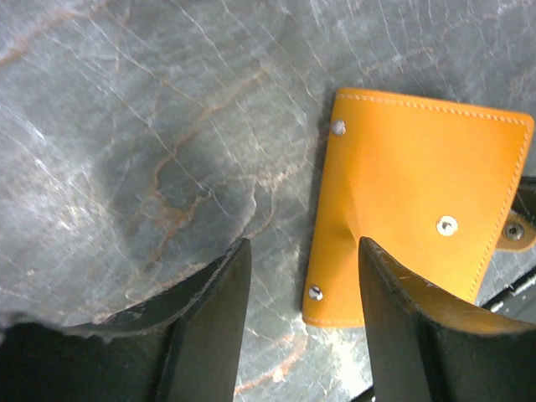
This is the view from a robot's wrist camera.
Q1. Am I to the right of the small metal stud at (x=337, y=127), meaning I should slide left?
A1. no

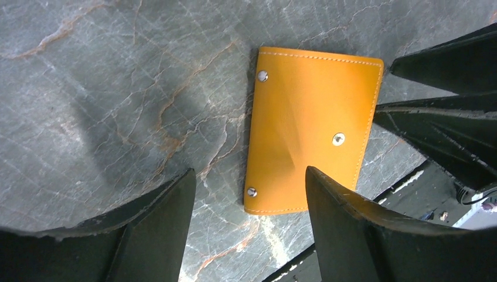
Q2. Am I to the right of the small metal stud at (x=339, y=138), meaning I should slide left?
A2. no

